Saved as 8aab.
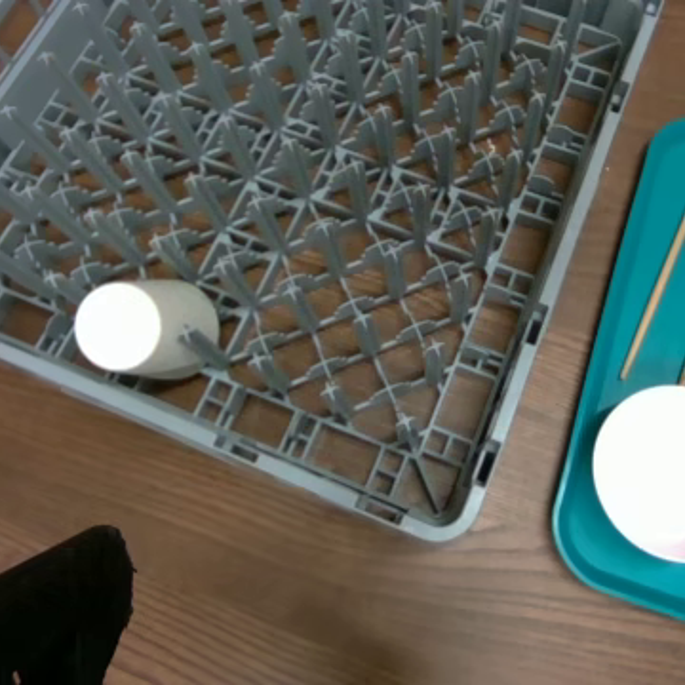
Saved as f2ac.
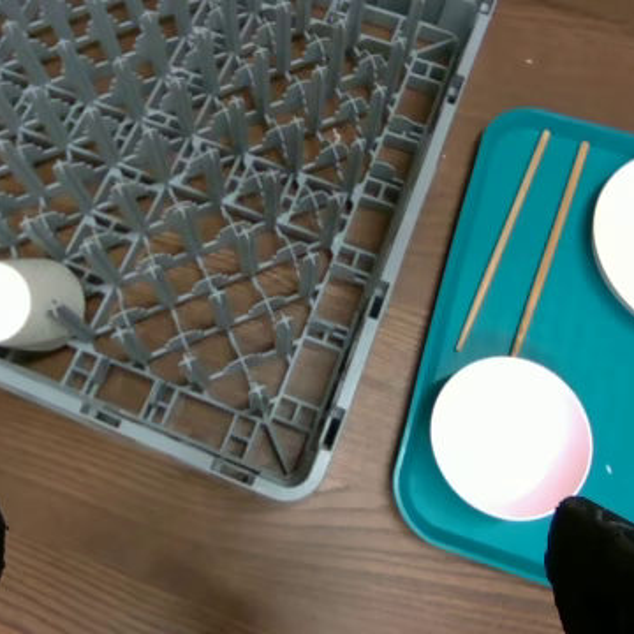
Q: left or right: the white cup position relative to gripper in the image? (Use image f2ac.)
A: left
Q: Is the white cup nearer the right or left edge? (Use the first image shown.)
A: left
